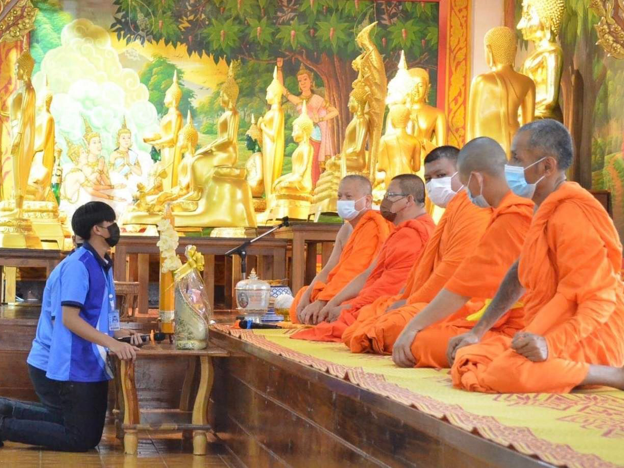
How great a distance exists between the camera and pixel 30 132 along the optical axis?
30.2 feet

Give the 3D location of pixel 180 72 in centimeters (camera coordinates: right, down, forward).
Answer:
(-146, -180, 1194)

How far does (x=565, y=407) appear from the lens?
2.76 meters

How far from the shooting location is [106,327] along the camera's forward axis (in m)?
4.82

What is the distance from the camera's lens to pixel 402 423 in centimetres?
266

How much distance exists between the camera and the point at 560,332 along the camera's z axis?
3.05m

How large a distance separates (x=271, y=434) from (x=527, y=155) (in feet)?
5.01

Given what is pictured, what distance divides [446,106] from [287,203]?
2833mm

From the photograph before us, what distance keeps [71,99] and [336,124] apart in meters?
2.97

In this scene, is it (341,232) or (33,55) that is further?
(33,55)

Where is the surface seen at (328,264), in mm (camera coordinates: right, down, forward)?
(95, 176, 6222)

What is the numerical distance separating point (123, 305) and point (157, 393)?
2.08 metres

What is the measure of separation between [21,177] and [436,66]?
5.05 meters

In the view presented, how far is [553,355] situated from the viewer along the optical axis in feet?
9.98

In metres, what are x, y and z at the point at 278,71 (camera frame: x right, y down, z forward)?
(-0.37, -1.83, 12.05)

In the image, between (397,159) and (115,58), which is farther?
(115,58)

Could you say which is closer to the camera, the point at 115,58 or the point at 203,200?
the point at 203,200

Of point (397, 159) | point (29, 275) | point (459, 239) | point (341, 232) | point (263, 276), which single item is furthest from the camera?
point (29, 275)

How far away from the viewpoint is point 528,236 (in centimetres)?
325

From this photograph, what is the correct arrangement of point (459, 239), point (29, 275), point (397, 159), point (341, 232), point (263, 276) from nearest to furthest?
point (459, 239)
point (341, 232)
point (263, 276)
point (397, 159)
point (29, 275)

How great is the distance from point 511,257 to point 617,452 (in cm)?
158

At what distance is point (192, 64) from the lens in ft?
39.3

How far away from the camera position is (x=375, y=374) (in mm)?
3408
